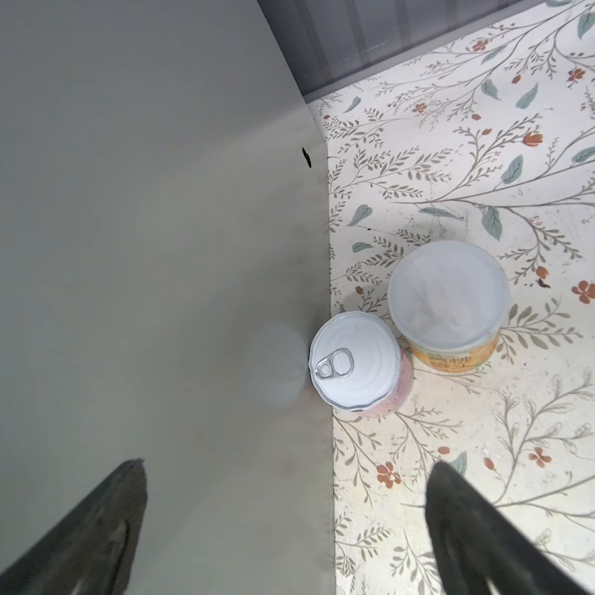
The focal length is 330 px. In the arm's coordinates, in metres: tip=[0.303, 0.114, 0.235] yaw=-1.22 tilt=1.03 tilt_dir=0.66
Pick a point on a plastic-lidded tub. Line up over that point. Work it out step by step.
Plastic-lidded tub: at (449, 290)
Going straight down, the gripper lands at: (407, 477)
Error right in the image ≈ 0.060 m
Error up in the image ≈ 0.106 m
Image right, in the arm's axes = (cos(yaw), sin(yaw)) = (cos(-1.22), sin(-1.22)) = (0.344, -0.939)
Image up, in the arm's axes = (-sin(yaw), cos(yaw)) = (0.939, 0.344)
Move = error right · image right + error up · image up = 0.060 · (0.344, -0.939) + 0.106 · (0.939, 0.344) = (0.120, -0.020) m
Target = tip + move = (0.303, 0.114) + (0.120, -0.020) = (0.423, 0.094) m
Distance to move = √(0.120² + (-0.020)²) = 0.122 m
Lined up to begin with (within 0.02 m)? 0.122 ≥ 0.02, so no
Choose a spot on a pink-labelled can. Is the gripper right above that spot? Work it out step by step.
Pink-labelled can: at (360, 366)
Going straight down, the gripper lands at: (407, 477)
Error right in the image ≈ -0.014 m
Error up in the image ≈ 0.073 m
Image right, in the arm's axes = (cos(yaw), sin(yaw)) = (cos(-1.22), sin(-1.22)) = (0.344, -0.939)
Image up, in the arm's axes = (-sin(yaw), cos(yaw)) = (0.939, 0.344)
Move = error right · image right + error up · image up = -0.014 · (0.344, -0.939) + 0.073 · (0.939, 0.344) = (0.064, 0.038) m
Target = tip + move = (0.303, 0.114) + (0.064, 0.038) = (0.367, 0.152) m
Distance to move = √(0.064² + 0.038²) = 0.074 m
Lined up (within 0.02 m)? 0.074 ≥ 0.02, so no
